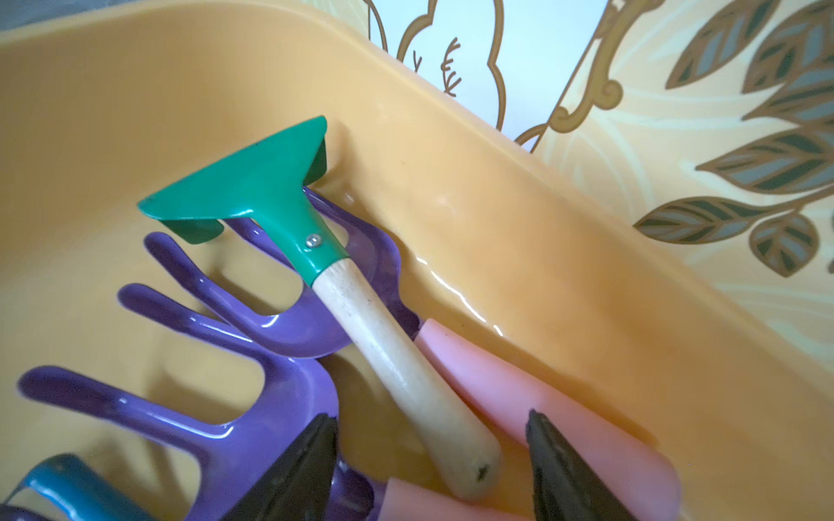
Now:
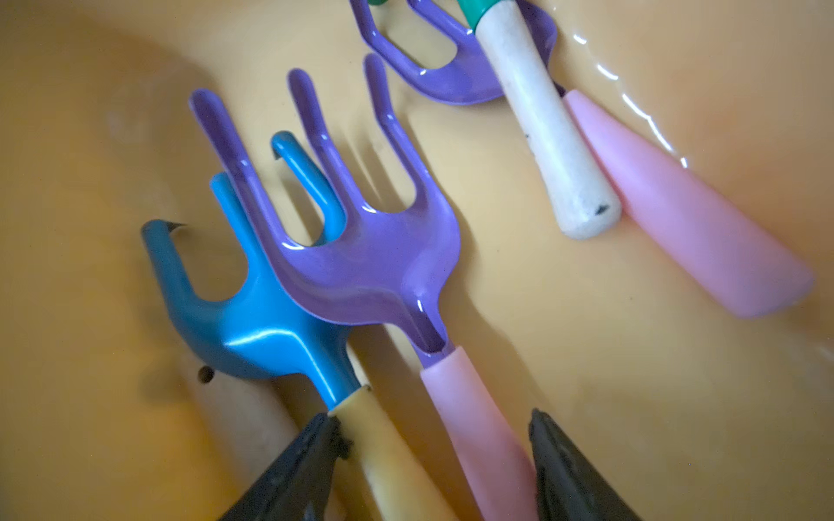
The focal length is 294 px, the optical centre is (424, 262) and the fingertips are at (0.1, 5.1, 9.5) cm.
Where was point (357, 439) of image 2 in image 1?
out of view
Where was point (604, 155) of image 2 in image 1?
[471, 386]
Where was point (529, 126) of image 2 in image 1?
[386, 381]
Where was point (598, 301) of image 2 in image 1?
out of view
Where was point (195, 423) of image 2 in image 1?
out of view
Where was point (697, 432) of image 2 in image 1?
out of view
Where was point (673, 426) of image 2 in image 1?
out of view
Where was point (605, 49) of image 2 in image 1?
[445, 271]
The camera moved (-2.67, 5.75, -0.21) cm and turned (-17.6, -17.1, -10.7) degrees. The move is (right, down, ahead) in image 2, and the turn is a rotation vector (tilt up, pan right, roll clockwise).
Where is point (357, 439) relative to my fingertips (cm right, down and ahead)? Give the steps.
In image 1: out of view, so can't triangulate
Depth ≈ 8.6 cm
Right of the camera ≈ -2.0 cm
Down from the camera ≈ 4.9 cm
Offset = (right, down, depth) − fingertips = (-2.0, 4.9, 8.6) − (0.1, 5.1, 9.5) = (-2.1, -0.2, -0.9) cm
If I closed now, would that point be between the fingertips? maybe
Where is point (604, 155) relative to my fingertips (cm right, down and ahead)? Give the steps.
In image 1: (471, 386)
Lens distortion: small, but non-square pixels can throw off triangulation
Depth ≈ 11.5 cm
Right of the camera ≈ 7.0 cm
Down from the camera ≈ -3.9 cm
Offset = (right, down, depth) − fingertips = (7.0, -3.9, 11.5) − (0.1, 5.1, 9.5) = (6.9, -9.0, 2.0) cm
If I closed now, would that point be between the fingertips? no
